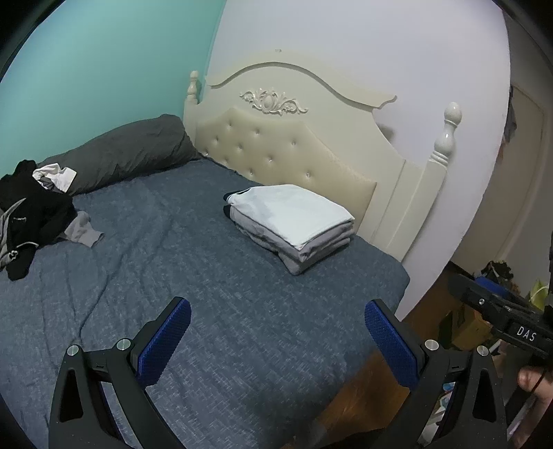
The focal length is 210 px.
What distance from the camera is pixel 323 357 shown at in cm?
37.2

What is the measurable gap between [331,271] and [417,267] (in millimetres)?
432

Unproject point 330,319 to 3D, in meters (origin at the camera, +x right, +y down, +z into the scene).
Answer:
(0.118, 0.192, 0.455)

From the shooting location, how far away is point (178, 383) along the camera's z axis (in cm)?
28.6

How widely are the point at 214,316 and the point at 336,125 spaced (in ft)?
2.311

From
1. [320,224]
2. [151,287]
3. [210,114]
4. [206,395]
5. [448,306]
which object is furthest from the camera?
[448,306]

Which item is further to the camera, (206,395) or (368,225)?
(368,225)

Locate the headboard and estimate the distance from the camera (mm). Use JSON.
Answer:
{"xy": [277, 152], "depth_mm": 851}

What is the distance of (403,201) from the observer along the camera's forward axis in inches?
24.23

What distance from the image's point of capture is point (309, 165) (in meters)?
0.782

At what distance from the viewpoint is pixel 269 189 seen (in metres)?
0.737

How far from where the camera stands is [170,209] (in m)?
0.743

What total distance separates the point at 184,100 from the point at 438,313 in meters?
2.323

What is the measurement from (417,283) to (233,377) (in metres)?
0.791

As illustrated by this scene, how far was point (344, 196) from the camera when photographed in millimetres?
735

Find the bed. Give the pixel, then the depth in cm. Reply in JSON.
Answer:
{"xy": [214, 311], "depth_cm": 44.3}

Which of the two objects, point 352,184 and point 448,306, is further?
point 448,306

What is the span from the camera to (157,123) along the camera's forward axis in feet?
2.917

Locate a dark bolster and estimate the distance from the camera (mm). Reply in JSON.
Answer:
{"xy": [131, 152], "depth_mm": 808}

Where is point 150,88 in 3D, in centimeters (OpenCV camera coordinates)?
(-77.0, -88.8, 88.3)
